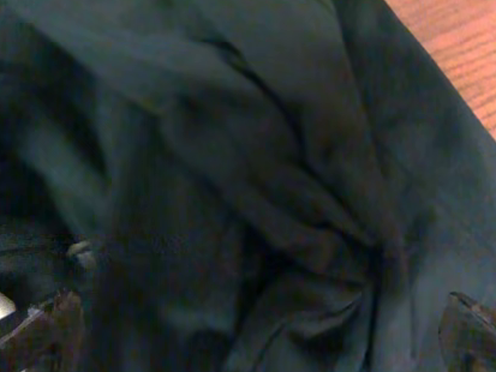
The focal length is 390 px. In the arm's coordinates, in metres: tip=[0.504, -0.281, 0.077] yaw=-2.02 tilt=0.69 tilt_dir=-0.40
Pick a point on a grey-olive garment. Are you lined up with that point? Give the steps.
Grey-olive garment: pixel (287, 186)
Going straight down, the gripper lands at: (269, 305)
Gap right in the picture ≈ 0.008 m
Gap up in the picture ≈ 0.053 m
Picture right, in the arm's axes = (cos(yaw), sin(yaw)) = (cos(-2.02), sin(-2.02)) = (-0.434, -0.901)
Picture up, in the arm's axes = (-sin(yaw), cos(yaw)) = (0.901, -0.434)
Move = gap right × picture right + gap up × picture up = 0.008 × (-0.434, -0.901) + 0.053 × (0.901, -0.434) = (0.044, -0.030) m
New position = tip + move = (0.504, -0.281) + (0.044, -0.030) = (0.548, -0.311) m
Distance to move = √(0.044² + (-0.030)²) = 0.053 m
Lined up (within 0.02 m)? 0.053 ≥ 0.02, so no
